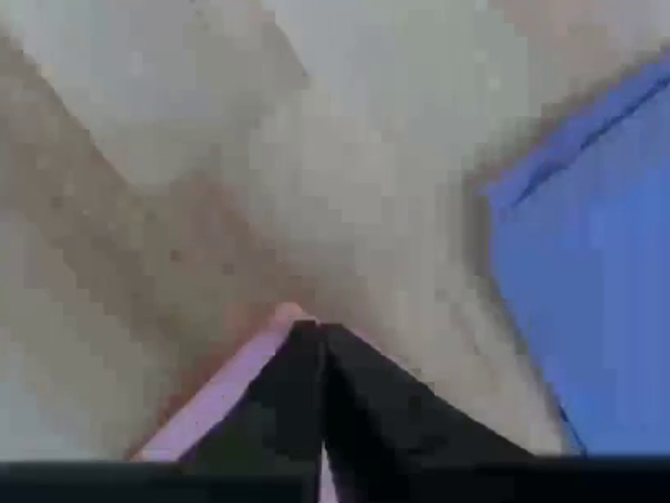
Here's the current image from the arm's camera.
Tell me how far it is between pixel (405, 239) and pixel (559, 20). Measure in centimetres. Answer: About 6.3 cm
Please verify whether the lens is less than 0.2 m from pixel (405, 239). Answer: Yep
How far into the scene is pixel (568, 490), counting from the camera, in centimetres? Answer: About 3.7 cm
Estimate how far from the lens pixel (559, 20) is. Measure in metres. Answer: About 0.132 m
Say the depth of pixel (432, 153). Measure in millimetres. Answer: About 126 mm
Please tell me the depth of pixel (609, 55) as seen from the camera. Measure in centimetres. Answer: About 13.7 cm
